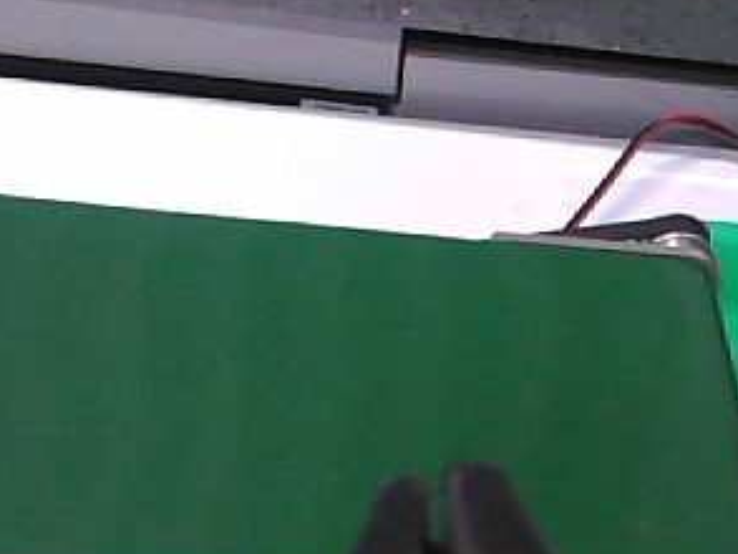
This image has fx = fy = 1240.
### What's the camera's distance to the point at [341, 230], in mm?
422 millimeters

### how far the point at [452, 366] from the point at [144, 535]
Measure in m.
0.106 meters

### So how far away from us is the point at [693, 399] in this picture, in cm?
37.1 centimeters

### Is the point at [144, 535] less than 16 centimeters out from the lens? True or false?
false

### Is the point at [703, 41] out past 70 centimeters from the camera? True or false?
false

